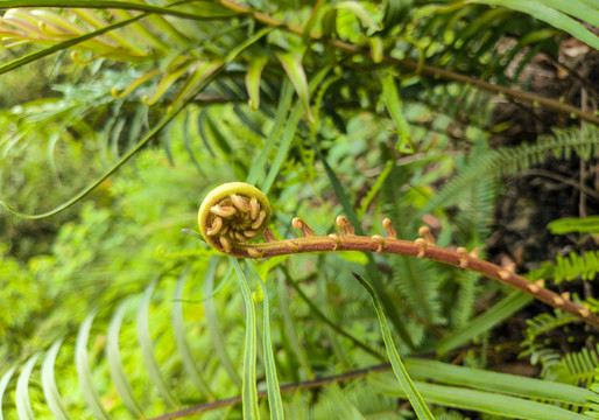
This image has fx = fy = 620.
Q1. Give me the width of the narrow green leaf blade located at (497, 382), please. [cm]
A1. 0.9 centimetres.

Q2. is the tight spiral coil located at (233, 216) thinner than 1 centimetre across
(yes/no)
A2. No.

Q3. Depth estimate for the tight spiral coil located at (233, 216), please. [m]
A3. 0.234 metres.

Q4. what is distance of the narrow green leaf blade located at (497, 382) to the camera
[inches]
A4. 12.1 inches.

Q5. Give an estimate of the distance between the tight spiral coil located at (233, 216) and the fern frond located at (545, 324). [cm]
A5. 22.0 centimetres.

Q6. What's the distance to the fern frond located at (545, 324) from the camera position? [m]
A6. 0.360 metres.

